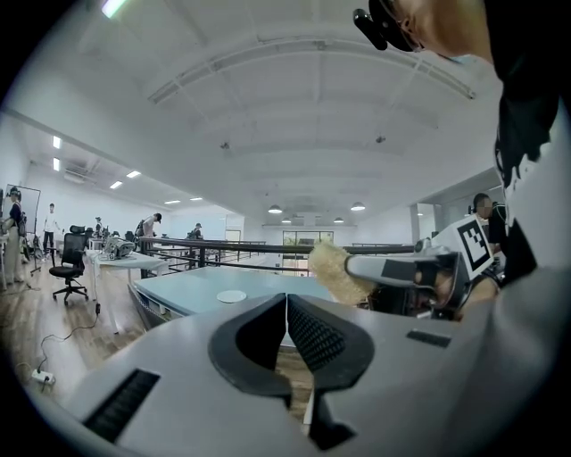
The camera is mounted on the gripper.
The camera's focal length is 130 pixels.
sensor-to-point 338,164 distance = 3.9 m
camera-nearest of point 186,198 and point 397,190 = point 397,190
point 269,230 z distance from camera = 6.7 m
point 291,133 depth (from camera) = 2.9 m
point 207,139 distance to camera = 2.8 m
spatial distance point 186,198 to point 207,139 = 3.2 m
